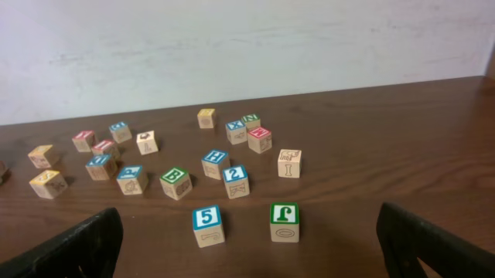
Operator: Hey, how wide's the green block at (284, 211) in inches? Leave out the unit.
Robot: 1.2
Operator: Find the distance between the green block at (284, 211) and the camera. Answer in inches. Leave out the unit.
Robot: 10.7
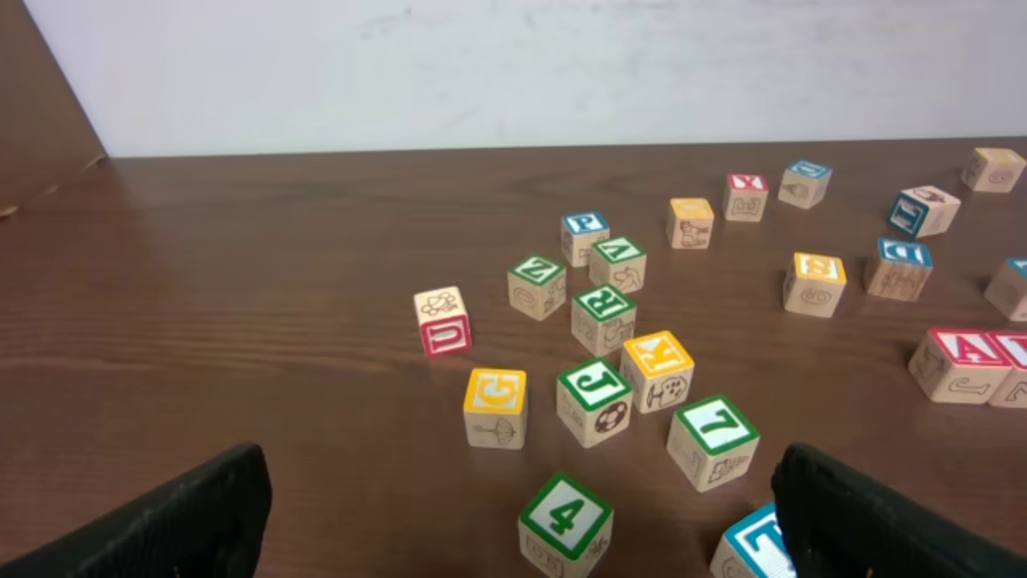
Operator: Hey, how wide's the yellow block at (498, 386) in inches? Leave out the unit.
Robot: 1.2
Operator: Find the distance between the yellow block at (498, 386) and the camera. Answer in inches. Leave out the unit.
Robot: 10.9
